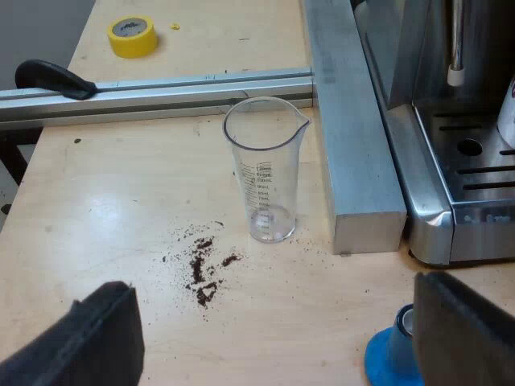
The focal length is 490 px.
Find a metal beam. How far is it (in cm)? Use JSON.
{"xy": [357, 121], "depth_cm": 41.4}
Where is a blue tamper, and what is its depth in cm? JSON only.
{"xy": [385, 362], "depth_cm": 30.3}
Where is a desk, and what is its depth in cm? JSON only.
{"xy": [96, 209], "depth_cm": 43.1}
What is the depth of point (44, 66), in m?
0.48
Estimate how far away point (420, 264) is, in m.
0.38
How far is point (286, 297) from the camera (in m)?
0.36
